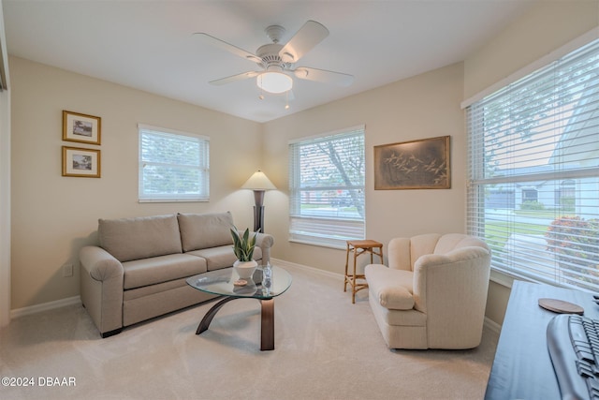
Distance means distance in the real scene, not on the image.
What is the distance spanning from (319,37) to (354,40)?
750 mm

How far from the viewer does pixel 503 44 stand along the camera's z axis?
7.08ft

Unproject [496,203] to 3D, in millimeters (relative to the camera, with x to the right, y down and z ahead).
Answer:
(1771, 34, 2297)

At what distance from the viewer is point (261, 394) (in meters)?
1.53

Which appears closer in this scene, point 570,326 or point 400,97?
point 570,326

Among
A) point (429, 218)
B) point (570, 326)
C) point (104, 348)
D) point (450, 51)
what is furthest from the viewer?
point (429, 218)

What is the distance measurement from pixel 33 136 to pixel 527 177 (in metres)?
4.54

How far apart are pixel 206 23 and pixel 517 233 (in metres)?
3.06

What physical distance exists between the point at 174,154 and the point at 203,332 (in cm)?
251

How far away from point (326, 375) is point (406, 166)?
2.33m

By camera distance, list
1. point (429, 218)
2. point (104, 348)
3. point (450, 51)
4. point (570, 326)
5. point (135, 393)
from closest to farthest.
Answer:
point (570, 326)
point (135, 393)
point (104, 348)
point (450, 51)
point (429, 218)

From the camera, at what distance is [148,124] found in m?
3.39

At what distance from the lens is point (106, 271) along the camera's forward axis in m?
2.13

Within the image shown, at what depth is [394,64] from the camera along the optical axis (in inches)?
106

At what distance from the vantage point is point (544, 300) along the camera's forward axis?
3.63 ft

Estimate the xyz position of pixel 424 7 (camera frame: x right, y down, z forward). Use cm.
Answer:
(92, -142, 189)

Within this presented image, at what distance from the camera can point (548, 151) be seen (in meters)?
1.82

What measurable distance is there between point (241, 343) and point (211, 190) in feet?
8.43

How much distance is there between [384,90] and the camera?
10.6 feet

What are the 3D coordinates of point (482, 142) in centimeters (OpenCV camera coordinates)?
(175, -55, 245)

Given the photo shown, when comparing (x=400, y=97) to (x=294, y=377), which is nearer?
(x=294, y=377)

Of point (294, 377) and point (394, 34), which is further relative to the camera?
point (394, 34)

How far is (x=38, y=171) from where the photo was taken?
2.64 m
